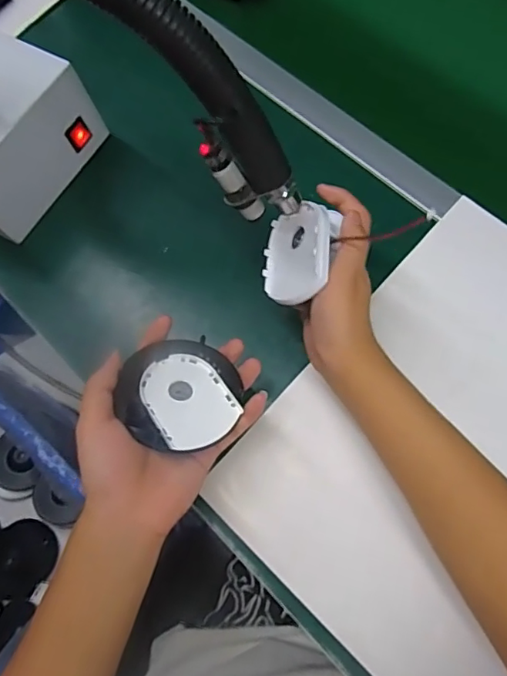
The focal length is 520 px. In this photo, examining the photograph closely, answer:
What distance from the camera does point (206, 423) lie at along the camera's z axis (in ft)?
1.29

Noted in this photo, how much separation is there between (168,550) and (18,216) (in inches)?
14.61

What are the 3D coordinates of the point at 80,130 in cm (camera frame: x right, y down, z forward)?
(-17.5, -21.2, 52.9)

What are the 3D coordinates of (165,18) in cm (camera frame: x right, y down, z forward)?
(-4.6, -16.7, 26.3)

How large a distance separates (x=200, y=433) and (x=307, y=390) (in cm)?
11.7

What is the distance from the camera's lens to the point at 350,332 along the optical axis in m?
0.37

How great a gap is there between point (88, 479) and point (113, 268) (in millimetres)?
232

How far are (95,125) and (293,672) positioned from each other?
1.804 feet

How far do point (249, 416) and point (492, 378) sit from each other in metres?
0.22

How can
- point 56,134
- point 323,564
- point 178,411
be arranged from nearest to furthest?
point 178,411 < point 323,564 < point 56,134

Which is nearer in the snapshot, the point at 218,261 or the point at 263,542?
the point at 263,542

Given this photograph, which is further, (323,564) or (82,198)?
(82,198)

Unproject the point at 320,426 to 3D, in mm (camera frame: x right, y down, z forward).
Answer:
(60, 77, 465)

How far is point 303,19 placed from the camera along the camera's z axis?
980 mm

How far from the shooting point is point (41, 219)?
1.791 feet

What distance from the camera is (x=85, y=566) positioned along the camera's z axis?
14.19 inches

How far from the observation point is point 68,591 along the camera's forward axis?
1.200ft

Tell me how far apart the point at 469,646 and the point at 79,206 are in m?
0.52

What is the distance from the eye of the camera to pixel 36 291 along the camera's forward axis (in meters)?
0.52

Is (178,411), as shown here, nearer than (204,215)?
Yes

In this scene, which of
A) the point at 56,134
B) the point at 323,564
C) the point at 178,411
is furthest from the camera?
the point at 56,134

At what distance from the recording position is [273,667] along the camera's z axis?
0.47m

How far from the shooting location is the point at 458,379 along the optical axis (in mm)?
458
